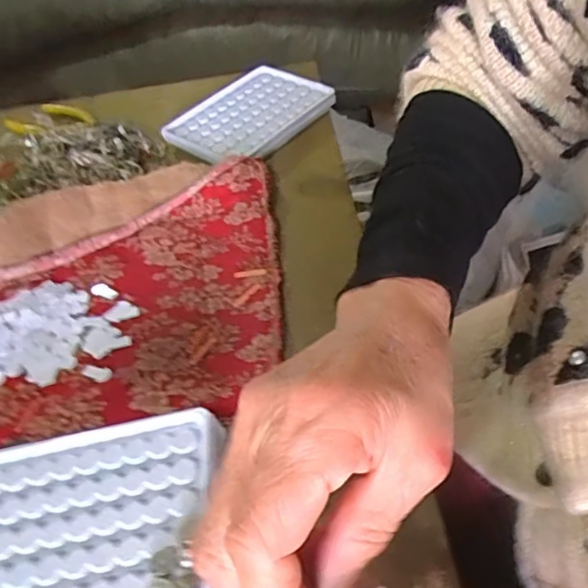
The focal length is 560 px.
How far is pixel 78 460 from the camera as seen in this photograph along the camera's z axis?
0.293 m

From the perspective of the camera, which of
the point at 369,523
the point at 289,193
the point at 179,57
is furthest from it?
the point at 179,57

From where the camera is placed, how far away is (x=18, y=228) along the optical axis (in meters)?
0.394

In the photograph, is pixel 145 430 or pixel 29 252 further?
pixel 29 252

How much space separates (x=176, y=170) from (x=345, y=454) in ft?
1.101

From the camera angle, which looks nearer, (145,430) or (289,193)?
(145,430)

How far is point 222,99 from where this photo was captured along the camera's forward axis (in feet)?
1.729

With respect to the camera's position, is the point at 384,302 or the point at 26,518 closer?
the point at 384,302

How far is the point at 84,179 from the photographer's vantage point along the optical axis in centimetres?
44.8

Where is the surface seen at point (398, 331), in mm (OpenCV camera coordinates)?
(39, 14, 199)

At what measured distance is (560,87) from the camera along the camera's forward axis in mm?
266

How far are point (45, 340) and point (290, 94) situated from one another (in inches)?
11.87

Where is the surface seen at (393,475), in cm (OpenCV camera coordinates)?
(3.4, 6.0, 18.1)

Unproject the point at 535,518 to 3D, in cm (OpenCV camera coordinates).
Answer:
(12.7, 11.8, 27.5)

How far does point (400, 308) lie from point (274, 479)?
3.25 inches

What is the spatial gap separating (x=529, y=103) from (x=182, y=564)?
0.278m

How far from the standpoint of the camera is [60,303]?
393mm

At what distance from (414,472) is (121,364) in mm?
225

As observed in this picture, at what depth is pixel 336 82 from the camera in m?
1.365

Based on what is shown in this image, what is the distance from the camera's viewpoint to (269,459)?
0.165m

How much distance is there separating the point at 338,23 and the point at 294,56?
0.127 metres

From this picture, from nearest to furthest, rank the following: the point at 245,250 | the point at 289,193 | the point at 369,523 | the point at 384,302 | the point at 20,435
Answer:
the point at 369,523 < the point at 384,302 < the point at 20,435 < the point at 245,250 < the point at 289,193

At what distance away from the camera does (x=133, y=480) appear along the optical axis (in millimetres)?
281
